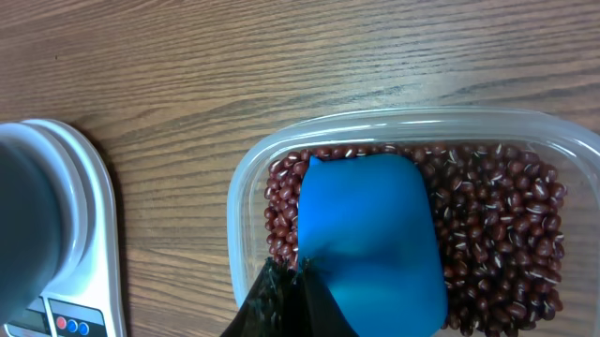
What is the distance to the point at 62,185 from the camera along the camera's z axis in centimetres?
23.2

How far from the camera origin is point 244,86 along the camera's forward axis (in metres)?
0.221

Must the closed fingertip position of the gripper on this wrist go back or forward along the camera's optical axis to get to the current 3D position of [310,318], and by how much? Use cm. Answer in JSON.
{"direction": "back", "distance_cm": 3.4}

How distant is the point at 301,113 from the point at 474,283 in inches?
5.47

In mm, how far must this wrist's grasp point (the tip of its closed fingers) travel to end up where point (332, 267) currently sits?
17

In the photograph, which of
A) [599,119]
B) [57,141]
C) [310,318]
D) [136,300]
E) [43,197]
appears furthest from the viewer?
[136,300]

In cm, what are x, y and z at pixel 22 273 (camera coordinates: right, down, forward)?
(-18.3, 7.2, 20.1)

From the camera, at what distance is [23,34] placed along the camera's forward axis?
291mm

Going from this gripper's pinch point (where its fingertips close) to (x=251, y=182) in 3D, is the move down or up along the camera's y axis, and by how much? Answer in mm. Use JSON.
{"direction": "up", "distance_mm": 27}

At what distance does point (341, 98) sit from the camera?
0.199m

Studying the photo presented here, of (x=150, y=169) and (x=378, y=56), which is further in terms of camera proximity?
(x=150, y=169)

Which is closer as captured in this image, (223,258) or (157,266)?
(223,258)

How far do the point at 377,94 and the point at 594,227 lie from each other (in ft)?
0.449

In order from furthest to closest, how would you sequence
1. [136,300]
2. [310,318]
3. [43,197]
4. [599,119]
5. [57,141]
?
[136,300]
[57,141]
[43,197]
[599,119]
[310,318]

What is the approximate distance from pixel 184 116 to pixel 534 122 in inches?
8.65

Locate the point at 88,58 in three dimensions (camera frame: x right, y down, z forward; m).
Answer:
(-0.185, -0.096, 0.267)

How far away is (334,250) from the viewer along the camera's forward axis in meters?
0.107

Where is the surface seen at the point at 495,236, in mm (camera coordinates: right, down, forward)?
(89, 31, 136)

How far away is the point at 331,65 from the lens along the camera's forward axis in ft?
0.654

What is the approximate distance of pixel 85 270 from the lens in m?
0.257

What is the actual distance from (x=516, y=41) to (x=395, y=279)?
5.92 inches

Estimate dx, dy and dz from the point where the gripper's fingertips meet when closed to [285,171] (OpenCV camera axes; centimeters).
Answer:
(-0.6, -3.2, 5.6)

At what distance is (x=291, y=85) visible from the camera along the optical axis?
0.209 meters

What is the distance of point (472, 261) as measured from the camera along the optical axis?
0.142 m

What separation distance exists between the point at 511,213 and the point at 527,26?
106 mm

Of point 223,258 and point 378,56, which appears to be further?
point 223,258

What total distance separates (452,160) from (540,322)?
0.119 m
